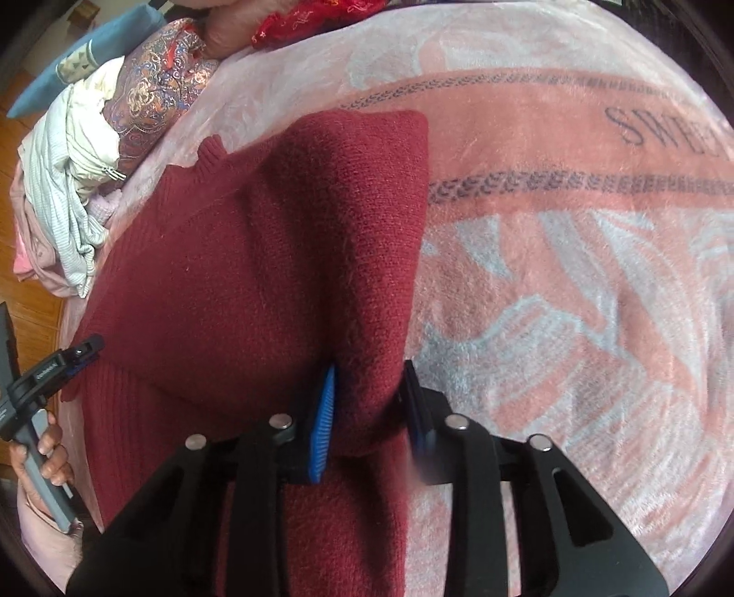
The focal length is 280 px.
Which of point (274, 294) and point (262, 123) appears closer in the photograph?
point (274, 294)

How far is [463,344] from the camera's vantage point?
112mm

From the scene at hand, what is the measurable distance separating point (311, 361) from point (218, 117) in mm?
380

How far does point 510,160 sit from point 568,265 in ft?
0.216

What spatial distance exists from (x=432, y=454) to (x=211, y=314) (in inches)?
5.74

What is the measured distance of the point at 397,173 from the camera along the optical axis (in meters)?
0.117

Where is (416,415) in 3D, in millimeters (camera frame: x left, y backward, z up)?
(-15, -82, -36)

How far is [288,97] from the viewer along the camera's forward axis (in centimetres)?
23.0

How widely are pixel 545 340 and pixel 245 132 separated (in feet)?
1.036

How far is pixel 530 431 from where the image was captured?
92 mm

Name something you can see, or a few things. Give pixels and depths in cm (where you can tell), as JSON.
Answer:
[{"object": "pink blanket", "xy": [574, 276], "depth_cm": 10.2}, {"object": "patterned cloth", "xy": [156, 87]}, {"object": "sweater", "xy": [257, 257], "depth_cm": 14.8}]

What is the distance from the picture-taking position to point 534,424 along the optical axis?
93 millimetres

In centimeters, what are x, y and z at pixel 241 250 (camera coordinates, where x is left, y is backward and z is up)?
(7.7, -15.6, 3.1)

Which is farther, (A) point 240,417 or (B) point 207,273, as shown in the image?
(B) point 207,273

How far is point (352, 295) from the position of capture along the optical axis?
10.9cm

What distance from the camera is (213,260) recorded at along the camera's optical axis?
0.544 feet

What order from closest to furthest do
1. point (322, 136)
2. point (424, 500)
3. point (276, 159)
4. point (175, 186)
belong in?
point (424, 500), point (322, 136), point (276, 159), point (175, 186)

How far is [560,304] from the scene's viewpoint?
0.102 meters
